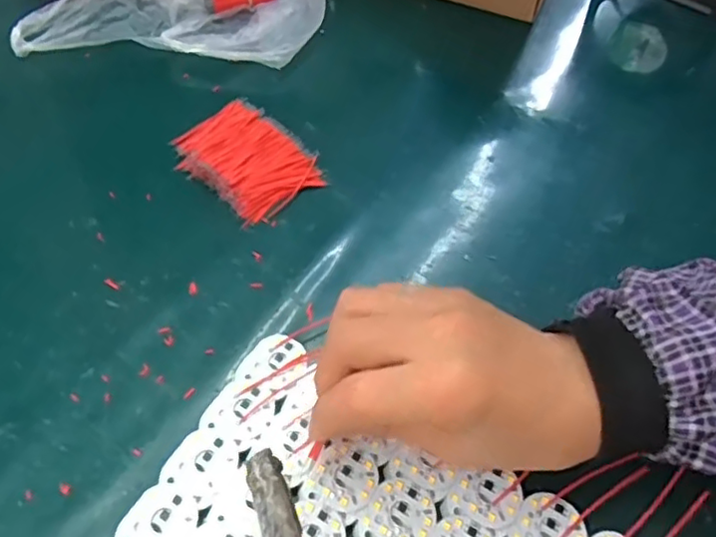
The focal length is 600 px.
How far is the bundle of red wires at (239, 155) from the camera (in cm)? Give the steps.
Edge pixels: (173, 141), (325, 183)
Physical span ≈ 11.5 cm
Span in the image = √((325 - 173)² + (183 - 141)²) = 158 px
Distance from the camera = focal length · physical span / span in the image = 600 · 11.5 / 158 = 43.7 cm
